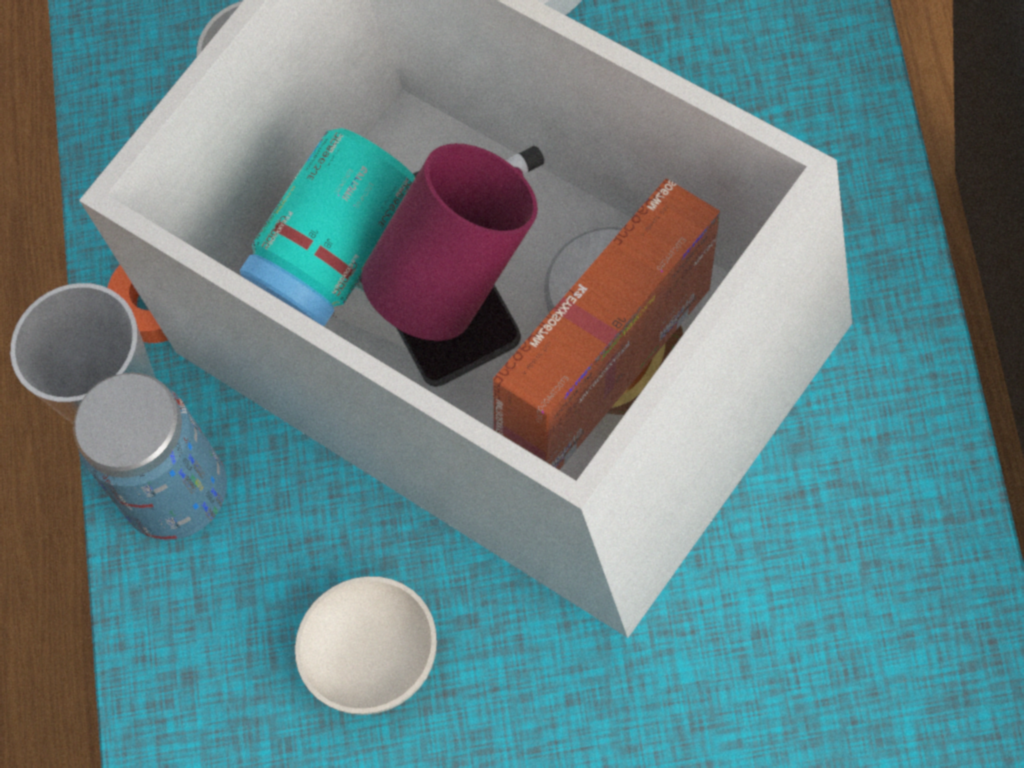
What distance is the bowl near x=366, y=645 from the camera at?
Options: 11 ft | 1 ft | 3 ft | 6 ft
6 ft
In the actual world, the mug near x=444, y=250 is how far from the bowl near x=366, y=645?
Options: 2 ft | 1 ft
1 ft
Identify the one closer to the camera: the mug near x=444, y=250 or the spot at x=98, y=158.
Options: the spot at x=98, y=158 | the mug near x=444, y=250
the mug near x=444, y=250
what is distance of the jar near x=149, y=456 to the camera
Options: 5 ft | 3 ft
5 ft
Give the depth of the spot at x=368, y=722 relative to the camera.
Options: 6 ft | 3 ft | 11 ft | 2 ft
6 ft
